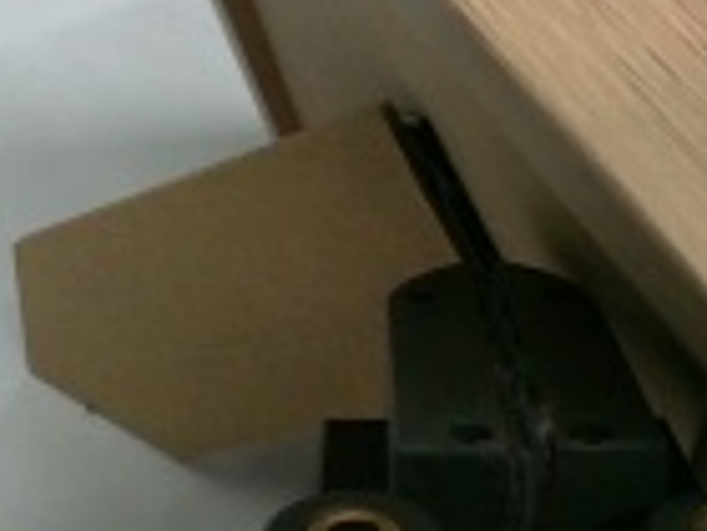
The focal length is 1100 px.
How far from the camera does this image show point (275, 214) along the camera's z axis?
13.3cm

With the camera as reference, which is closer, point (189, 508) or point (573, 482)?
point (573, 482)

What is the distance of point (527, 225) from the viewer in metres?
0.10

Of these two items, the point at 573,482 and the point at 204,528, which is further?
the point at 204,528

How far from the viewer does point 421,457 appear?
0.256 feet

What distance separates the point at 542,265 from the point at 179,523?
8.4cm

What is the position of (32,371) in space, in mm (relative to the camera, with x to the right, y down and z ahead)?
(-51, 17, 174)

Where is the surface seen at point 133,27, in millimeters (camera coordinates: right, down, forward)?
(-46, -49, 232)

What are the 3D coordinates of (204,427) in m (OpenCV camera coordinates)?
(-0.022, 0.024, 0.163)

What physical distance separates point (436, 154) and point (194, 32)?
13.0 centimetres

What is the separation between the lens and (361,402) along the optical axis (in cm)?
14.6

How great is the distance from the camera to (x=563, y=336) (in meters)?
0.09

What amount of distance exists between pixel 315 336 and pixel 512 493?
0.219 ft

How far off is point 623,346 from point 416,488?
0.075 feet

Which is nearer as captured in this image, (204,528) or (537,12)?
(537,12)

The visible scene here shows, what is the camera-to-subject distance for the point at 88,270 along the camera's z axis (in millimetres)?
155

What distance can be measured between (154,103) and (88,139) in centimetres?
1.6

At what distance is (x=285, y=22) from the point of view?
0.17m

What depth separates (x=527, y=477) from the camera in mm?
78

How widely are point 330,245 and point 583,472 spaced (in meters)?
0.06

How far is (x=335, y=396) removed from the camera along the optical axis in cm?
14.8
